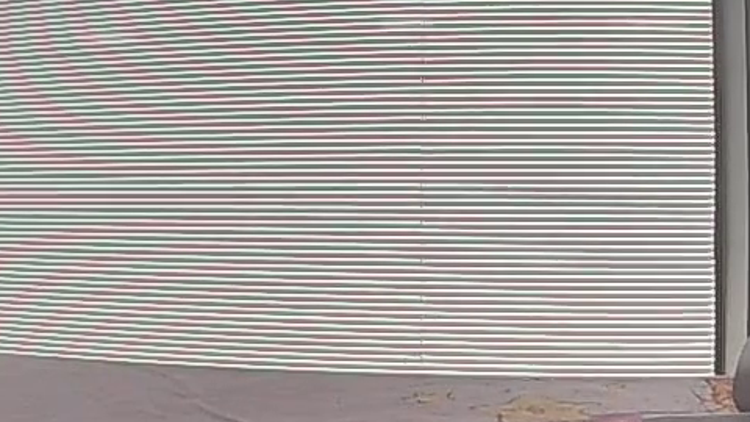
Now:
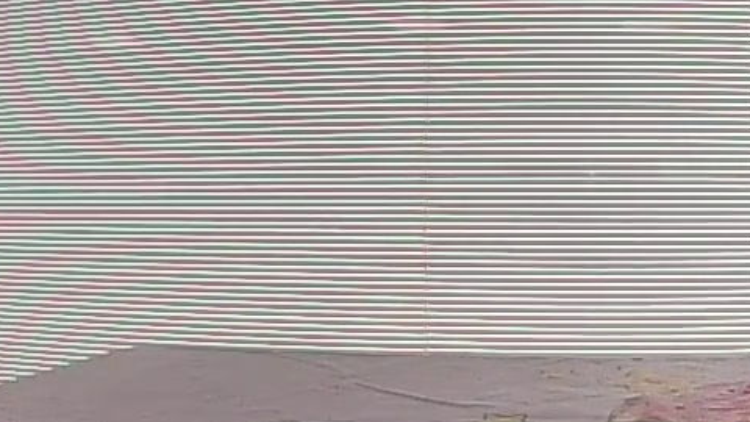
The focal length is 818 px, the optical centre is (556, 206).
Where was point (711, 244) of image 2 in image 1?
[662, 249]
